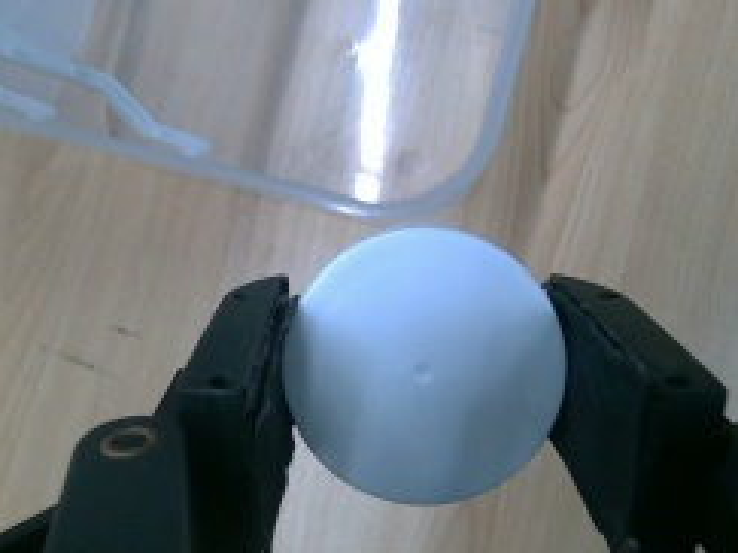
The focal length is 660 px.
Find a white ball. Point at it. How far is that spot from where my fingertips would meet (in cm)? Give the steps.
Where the fingertips would meet: at (405, 335), depth ~ 11.4 cm
White ball: at (423, 366), depth ~ 8.7 cm
Ahead = object depth - fingertip depth = 8.7 - 11.4 = -2.7 cm
Right of the fingertips ~ 0.0 cm
Down from the fingertips ~ 0.2 cm
Total distance = sqrt(ahead**2 + right**2 + down**2) = sqrt((-2.7)**2 + 0.0**2 + 0.2**2) = 2.7 cm
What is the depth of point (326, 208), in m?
0.292
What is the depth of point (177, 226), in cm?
30.3
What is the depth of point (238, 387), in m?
0.073
